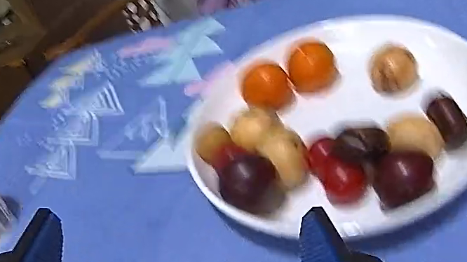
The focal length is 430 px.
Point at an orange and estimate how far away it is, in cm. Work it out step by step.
Location: (268, 86)
Edge pixels: (241, 86), (291, 86)
Size in pixels = 291 − 241 = 50 px
Real size ≈ 4.5 cm
Distance from the camera = focal length × real size / size in pixels = 430 × 4.5 / 50 = 38.7 cm
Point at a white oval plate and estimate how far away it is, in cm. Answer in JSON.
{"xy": [451, 67], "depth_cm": 32.0}
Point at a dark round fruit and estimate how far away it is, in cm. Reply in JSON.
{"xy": [404, 175], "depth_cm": 23.0}
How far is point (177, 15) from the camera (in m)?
1.558
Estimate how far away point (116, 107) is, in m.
0.537
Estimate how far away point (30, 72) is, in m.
1.163
